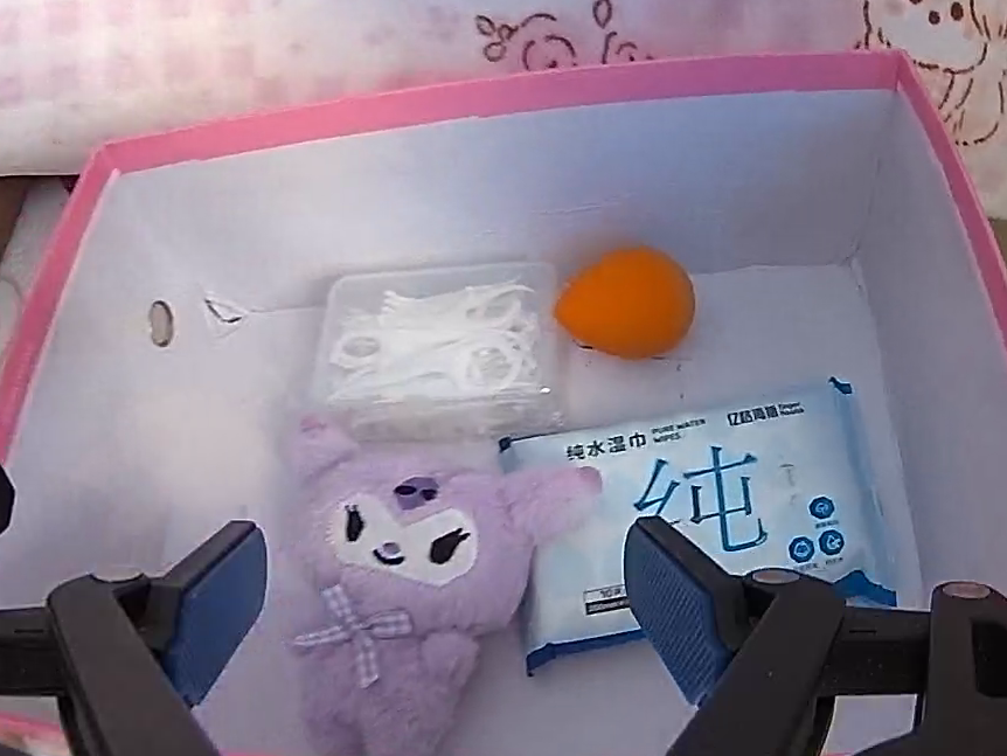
Query: With a dark bar growing down from the image's top, would the orange sponge stay uncovered longer than the purple plush?
A. yes
B. no
Result: B
Query: If the camera were centred on the purple plush and should pan to centre the orange sponge, which pan direction would be an error, left or right?
A. right
B. left
Result: B
Query: If the picture were rotated 90 degrees to the right, would the purple plush sit above or below the orange sponge?
A. above
B. below
Result: A
